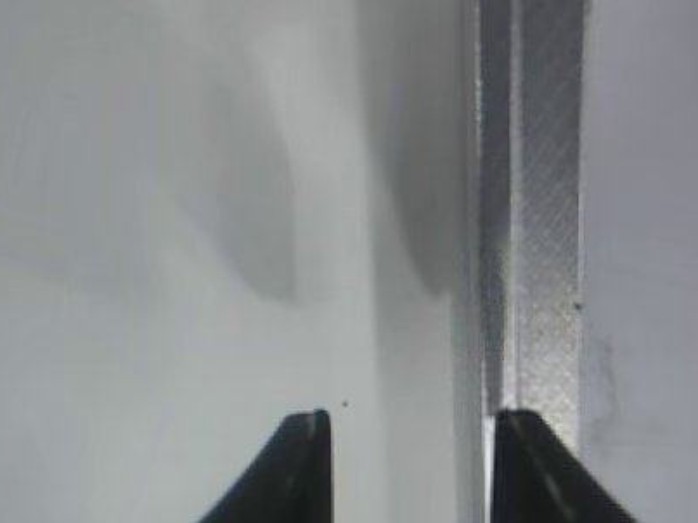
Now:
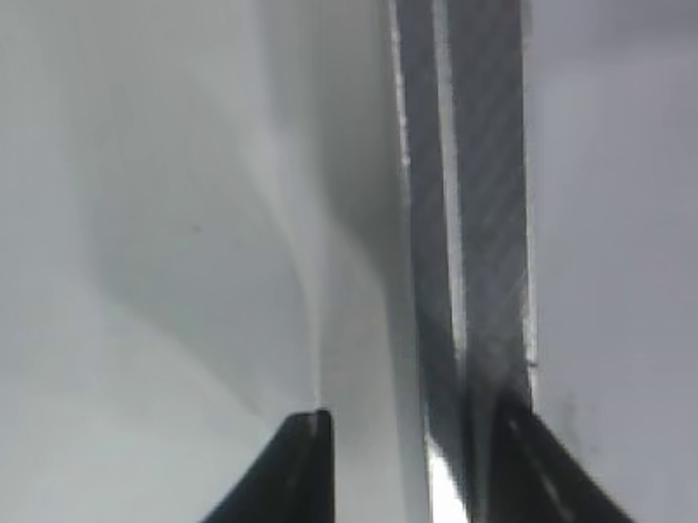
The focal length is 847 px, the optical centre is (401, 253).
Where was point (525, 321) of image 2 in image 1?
[574, 268]
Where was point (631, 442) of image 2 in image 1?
[661, 381]
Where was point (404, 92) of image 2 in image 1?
[478, 66]
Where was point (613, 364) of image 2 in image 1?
[648, 310]
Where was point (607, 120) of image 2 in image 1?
[650, 95]
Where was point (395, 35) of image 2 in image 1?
[473, 18]
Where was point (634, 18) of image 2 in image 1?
[676, 8]
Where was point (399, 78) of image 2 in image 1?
[474, 54]
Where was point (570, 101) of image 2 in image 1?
[619, 78]
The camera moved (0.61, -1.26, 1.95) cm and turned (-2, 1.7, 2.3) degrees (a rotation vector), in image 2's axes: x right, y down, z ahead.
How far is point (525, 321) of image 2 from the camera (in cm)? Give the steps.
Same point in image 1: (574, 268)
Lens distortion: small
With the camera's turn undone = (574, 268) rotated by (2, -1.7, -2.3) degrees = (548, 232)
Disparity in y = 232 − 321 = -89 px
Pixels from centre = 232 − 253 = -21 px
Depth = (focal length × move down − pixels from centre × move ahead) ÷ disparity = (847 × (-1.26) − (-21) × 1.95) ÷ (-89) = (-1067.22 − (-40.95)) ÷ (-89) = -1026.27 ÷ (-89) = 11.5 cm
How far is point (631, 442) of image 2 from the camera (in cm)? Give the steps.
Same point in image 1: (661, 381)
Lens distortion: small
With the camera's turn undone = (661, 381) rotated by (2, -1.7, -2.3) degrees = (637, 340)
Disparity in y = 340 − 442 = -102 px
Pixels from centre = 340 − 253 = 87 px
Depth = (focal length × move down − pixels from centre × move ahead) ÷ disparity = (847 × (-1.26) − 87 × 1.95) ÷ (-102) = (-1067.22 − 169.65) ÷ (-102) = -1236.87 ÷ (-102) = 12.1 cm
